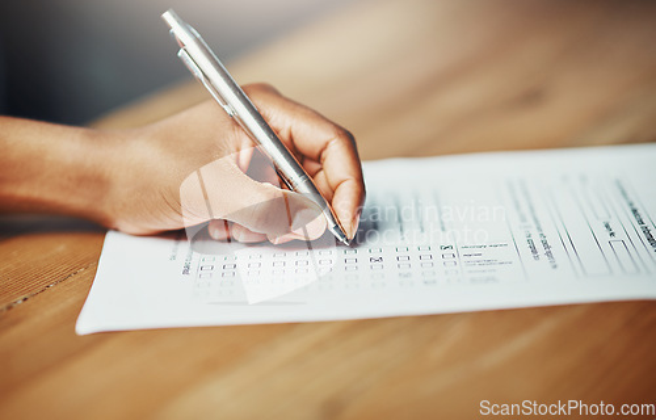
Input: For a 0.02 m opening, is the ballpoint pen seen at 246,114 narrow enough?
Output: yes
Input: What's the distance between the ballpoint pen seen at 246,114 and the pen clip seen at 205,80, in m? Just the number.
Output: 0.026
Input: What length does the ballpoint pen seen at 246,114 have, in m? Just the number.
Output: 0.130
